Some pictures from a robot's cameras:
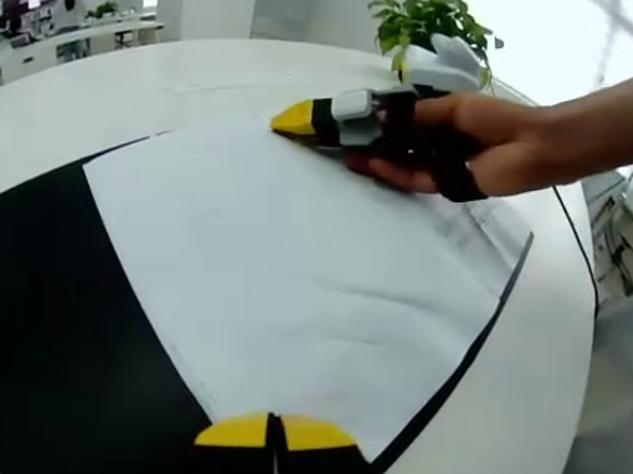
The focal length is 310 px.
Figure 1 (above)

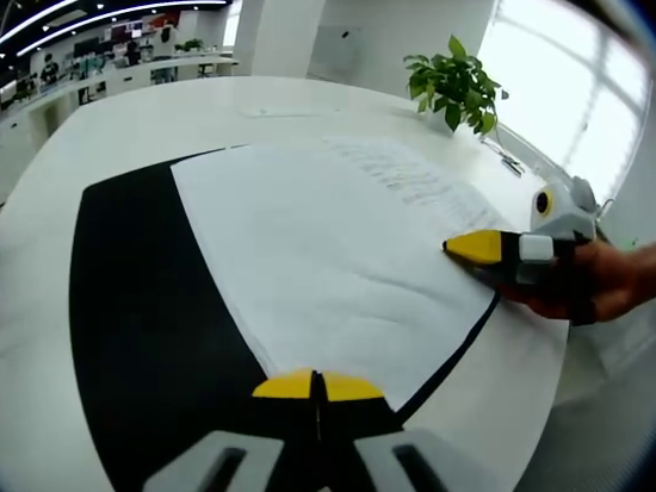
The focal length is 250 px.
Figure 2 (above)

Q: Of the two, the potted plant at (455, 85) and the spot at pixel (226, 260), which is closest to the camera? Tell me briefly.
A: Should be the spot at pixel (226, 260).
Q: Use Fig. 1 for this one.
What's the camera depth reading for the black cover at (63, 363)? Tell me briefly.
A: Close to 100mm.
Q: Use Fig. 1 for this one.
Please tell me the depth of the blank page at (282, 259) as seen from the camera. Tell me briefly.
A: Roughly 178mm.
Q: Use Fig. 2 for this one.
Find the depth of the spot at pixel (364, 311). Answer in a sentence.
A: It's 153mm away.
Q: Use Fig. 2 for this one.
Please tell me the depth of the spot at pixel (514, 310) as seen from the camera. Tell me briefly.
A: Maybe 200mm.
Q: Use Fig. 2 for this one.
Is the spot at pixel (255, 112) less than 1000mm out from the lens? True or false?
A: true
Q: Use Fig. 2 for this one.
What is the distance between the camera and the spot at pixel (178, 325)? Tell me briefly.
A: Roughly 119mm from the viewpoint.
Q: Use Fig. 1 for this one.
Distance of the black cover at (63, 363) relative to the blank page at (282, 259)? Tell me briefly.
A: Just about 133mm.
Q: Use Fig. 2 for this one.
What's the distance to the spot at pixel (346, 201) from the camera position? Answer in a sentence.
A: It's roughly 235mm from the lens.
